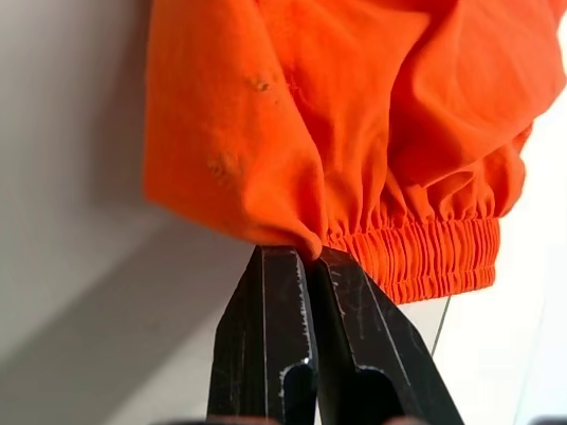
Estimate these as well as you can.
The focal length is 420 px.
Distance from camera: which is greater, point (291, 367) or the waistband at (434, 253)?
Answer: It would be the waistband at (434, 253).
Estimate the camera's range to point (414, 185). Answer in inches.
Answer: Roughly 4.7 inches from the viewpoint.
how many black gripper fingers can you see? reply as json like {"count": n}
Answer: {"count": 2}
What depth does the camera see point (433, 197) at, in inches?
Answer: 4.9 inches from the camera.
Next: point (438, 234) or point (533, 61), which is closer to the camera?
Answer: The closer one is point (438, 234).
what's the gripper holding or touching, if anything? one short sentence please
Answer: it's pinching a piece of bright orange-red fabric that has a gathered elastic band.
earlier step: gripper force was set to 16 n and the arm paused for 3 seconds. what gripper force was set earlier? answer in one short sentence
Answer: the gripper force was set to 16 n.
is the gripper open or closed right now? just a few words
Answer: closed, fingertips together
